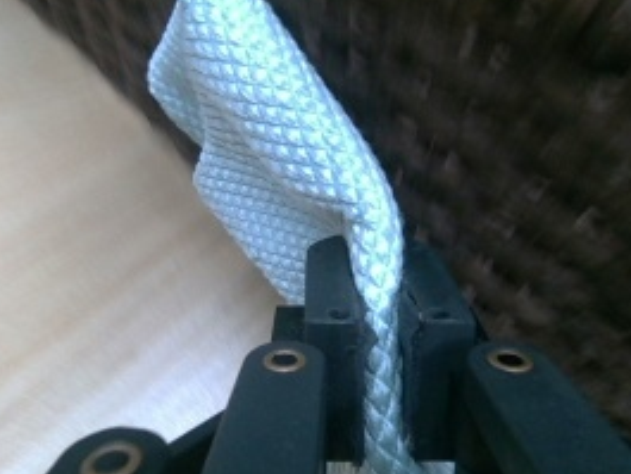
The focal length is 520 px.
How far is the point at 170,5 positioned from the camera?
12.9 centimetres

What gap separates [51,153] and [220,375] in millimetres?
107

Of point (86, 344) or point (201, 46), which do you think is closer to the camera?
point (201, 46)

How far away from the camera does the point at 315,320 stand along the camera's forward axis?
0.077 metres

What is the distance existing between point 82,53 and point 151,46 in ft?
0.240

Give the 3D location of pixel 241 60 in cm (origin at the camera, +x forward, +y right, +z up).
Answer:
(9.4, -1.3, 3.2)

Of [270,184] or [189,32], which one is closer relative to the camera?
[189,32]

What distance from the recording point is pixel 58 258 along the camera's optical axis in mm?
171

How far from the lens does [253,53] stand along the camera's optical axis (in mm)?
94

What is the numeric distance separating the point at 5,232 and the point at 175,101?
92 millimetres

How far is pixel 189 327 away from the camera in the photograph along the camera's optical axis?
16.2 centimetres

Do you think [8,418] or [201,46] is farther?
[8,418]

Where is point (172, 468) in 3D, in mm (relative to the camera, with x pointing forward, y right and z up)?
(60, -17, -27)

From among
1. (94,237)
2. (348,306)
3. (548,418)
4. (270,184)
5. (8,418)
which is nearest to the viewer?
(548,418)

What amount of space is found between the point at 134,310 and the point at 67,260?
1.18 inches

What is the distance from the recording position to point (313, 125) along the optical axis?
3.69 inches

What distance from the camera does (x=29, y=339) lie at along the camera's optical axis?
6.18 inches

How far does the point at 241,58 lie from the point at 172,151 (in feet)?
0.362

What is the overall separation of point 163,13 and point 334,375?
0.360ft

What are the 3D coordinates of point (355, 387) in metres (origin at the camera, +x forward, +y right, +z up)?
(0.078, 0.006, -0.023)

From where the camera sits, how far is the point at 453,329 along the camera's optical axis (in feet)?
0.252

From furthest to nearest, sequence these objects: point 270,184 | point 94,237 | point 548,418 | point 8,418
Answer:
point 94,237 → point 8,418 → point 270,184 → point 548,418

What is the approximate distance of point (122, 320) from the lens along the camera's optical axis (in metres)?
0.162
